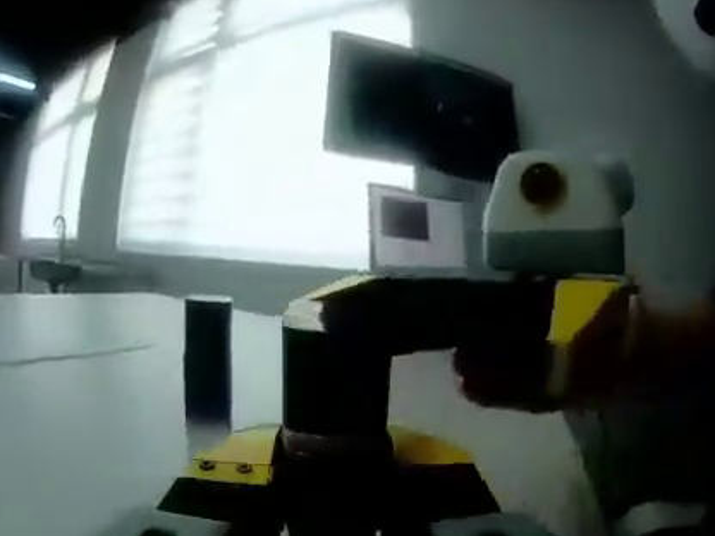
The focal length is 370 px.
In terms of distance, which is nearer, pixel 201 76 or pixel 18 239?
pixel 201 76

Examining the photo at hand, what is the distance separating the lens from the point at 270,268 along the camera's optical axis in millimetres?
1452

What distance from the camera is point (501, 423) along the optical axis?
0.348 meters

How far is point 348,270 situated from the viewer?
1330 millimetres

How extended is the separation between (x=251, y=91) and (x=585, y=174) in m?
1.697

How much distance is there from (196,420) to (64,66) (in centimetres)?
414.0

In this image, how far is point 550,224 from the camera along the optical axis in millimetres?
169

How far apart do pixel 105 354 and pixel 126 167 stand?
197.5 cm

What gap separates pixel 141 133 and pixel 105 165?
1.468 feet

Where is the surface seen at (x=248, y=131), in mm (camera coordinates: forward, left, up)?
(1530, 485, 628)

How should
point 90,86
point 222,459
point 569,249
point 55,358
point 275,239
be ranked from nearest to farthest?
point 222,459 < point 569,249 < point 55,358 < point 275,239 < point 90,86

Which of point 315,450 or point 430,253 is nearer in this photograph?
point 315,450

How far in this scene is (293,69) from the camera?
4.765ft

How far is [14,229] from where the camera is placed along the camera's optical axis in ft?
8.595

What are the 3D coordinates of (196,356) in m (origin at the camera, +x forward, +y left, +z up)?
(0.213, 0.102, -0.057)

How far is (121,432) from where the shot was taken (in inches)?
9.50

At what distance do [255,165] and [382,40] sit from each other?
0.830 meters

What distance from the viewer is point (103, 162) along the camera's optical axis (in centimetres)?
200.7

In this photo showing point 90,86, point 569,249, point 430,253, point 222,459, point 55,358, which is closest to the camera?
point 222,459

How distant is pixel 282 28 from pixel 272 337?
155.6 cm

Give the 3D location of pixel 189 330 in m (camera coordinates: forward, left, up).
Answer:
(0.212, 0.106, -0.040)

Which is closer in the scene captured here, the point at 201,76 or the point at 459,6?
the point at 459,6

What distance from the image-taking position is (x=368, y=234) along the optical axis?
964 millimetres
